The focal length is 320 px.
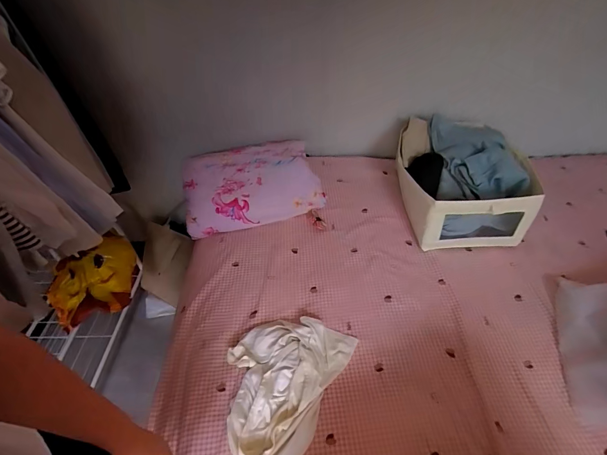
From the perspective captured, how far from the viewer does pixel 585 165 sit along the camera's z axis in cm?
119.8

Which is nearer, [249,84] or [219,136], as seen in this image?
[249,84]

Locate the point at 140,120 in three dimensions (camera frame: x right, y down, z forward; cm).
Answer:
(-58.7, -38.3, 116.0)

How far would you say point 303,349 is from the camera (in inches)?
25.79

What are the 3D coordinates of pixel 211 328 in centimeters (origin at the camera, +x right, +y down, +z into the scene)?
(-20.5, 22.5, 71.8)

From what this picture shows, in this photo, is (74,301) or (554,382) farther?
(74,301)

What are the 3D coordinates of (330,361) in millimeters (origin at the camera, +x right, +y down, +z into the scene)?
(54, 273, 656)

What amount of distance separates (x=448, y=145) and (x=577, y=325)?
54.4 centimetres

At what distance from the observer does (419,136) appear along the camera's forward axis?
98.7cm

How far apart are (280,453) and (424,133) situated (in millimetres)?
904

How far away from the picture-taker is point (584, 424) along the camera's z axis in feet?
1.91

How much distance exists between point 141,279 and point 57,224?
0.68 m

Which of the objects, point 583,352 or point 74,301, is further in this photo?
point 74,301

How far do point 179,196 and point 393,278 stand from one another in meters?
0.97

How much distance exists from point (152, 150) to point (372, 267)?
95.0cm

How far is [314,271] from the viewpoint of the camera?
0.82 m

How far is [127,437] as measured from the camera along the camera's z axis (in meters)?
0.41

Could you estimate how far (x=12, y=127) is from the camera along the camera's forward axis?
2.117ft

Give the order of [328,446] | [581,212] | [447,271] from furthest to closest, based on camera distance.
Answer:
[581,212] → [447,271] → [328,446]

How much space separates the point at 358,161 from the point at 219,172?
1.584 feet

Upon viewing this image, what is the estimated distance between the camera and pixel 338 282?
0.80 m

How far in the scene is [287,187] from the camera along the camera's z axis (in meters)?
0.95

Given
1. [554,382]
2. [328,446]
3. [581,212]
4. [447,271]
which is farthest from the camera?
[581,212]
